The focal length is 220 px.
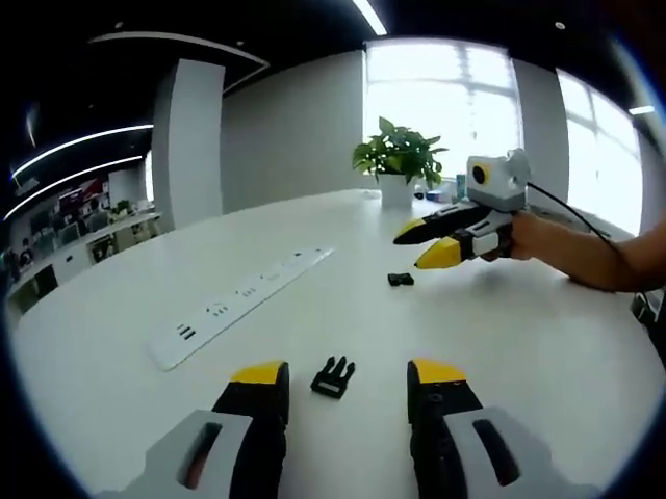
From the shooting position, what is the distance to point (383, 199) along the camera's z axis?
2.839ft

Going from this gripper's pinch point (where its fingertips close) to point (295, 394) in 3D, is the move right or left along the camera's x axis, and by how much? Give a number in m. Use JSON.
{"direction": "left", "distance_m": 0.027}

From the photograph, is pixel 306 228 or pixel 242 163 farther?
pixel 242 163

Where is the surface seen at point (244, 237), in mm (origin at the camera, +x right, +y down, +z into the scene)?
(-210, -51, 435)

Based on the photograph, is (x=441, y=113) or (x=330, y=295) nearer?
(x=330, y=295)

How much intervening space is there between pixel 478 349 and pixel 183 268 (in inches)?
15.75

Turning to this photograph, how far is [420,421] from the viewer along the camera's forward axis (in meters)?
0.065

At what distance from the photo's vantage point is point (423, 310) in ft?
0.656

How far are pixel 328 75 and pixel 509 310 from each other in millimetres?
2921

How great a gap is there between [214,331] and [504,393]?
0.236 meters

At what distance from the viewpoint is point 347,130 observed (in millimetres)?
2142

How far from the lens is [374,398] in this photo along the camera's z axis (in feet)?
0.377

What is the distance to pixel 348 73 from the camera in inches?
73.80

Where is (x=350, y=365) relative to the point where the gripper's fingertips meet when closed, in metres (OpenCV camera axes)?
(0.008, 0.020, 0.013)

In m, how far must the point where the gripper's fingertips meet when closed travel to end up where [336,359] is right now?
0.031

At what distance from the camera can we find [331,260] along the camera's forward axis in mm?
312

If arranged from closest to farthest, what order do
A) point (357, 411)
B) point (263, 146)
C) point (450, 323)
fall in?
point (357, 411) → point (450, 323) → point (263, 146)

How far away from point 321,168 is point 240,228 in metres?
2.131

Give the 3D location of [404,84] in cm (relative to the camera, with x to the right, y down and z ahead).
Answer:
(67.3, -193.5, 176.9)

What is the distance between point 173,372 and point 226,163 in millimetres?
3663

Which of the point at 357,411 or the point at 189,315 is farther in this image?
the point at 189,315

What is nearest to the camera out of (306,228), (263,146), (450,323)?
(450,323)

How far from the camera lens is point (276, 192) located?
2745 mm

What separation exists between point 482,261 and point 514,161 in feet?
0.575

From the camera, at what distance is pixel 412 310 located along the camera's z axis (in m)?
0.201

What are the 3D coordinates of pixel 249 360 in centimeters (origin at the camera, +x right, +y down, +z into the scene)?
(-6.9, 7.3, 14.1)

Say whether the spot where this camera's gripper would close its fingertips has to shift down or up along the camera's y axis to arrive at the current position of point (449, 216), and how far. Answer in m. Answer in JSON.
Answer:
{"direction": "up", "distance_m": 0.107}
